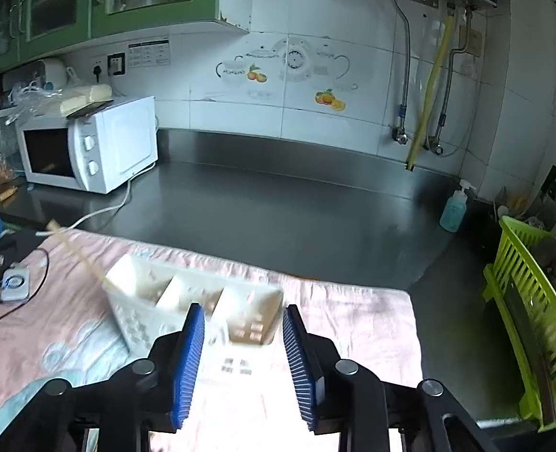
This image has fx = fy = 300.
- If I'm looking through this camera, how far away is pixel <414, 28>? A rough figure will do.
- Looking through the camera, pixel <414, 28> is about 70 centimeters away.
- Is distance camera to pixel <461, 54> smaller than 200 centimeters? (Y/N)
- Y
- Pixel <27, 157> from pixel <414, 28>, distance? A rough figure will do.
- In the real scene, pixel <27, 157> and pixel <414, 28> are separated by 137 centimeters, point to point.
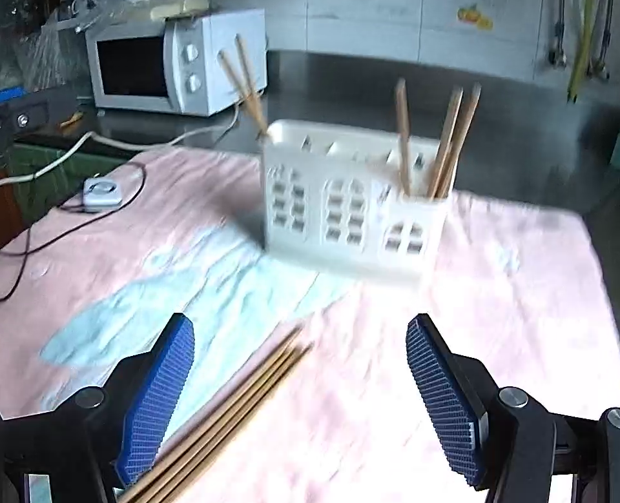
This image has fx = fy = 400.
- If I'm looking through this camera, how far away is pixel <604, 58>? A rough figure will do.
- Looking through the camera, pixel <604, 58> is about 75 centimeters away.
- Is distance camera to pixel <142, 240> smaller than 35 centimeters? (Y/N)
- N
- Pixel <604, 58> from pixel <142, 240>, distance? A rough figure will do.
- In the real scene, pixel <604, 58> and pixel <142, 240> are separated by 115 centimeters, point to point.
